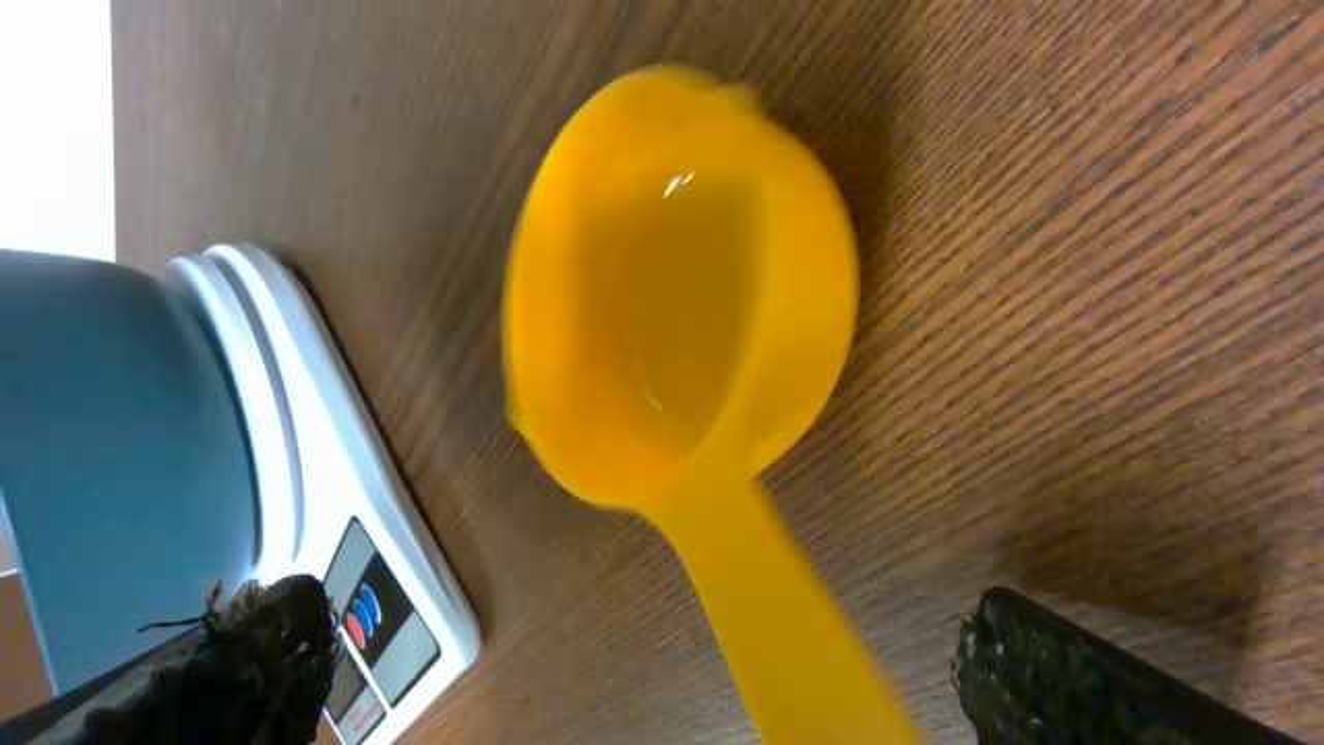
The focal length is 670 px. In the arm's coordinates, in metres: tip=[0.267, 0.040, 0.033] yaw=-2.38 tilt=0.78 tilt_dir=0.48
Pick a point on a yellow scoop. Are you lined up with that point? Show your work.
Yellow scoop: at (683, 278)
Where the gripper would land, going straight down: (815, 520)
Error right in the picture ≈ -0.023 m
Error up in the picture ≈ 0.044 m
Picture right, in the arm's axes = (cos(yaw), sin(yaw)) = (cos(-2.38), sin(-2.38)) = (-0.724, -0.690)
Picture up, in the arm's axes = (-sin(yaw), cos(yaw)) = (0.690, -0.724)
Move = error right × picture right + error up × picture up = -0.023 × (-0.724, -0.690) + 0.044 × (0.690, -0.724) = (0.047, -0.016) m
Goal = tip + move = (0.267, 0.040) + (0.047, -0.016) = (0.314, 0.024) m
Length of the move = √(0.047² + (-0.016)²) = 0.050 m
Lined up (within 0.02 m)? 0.050 ≥ 0.02, so no
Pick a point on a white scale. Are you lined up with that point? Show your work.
White scale: at (346, 537)
Where the gripper would land, going straight down: (815, 520)
Error right in the picture ≈ -0.171 m
Error up in the picture ≈ -0.056 m
Picture right, in the arm's axes = (cos(yaw), sin(yaw)) = (cos(-2.38), sin(-2.38)) = (-0.724, -0.690)
Picture up, in the arm's axes = (-sin(yaw), cos(yaw)) = (0.690, -0.724)
Move = error right × picture right + error up × picture up = -0.171 × (-0.724, -0.690) + (-0.056) × (0.690, -0.724) = (0.085, 0.159) m
Goal = tip + move = (0.267, 0.040) + (0.085, 0.159) = (0.352, 0.199) m
Length of the move = √(0.085² + 0.159²) = 0.180 m
Lined up (within 0.02 m)? 0.180 ≥ 0.02, so no
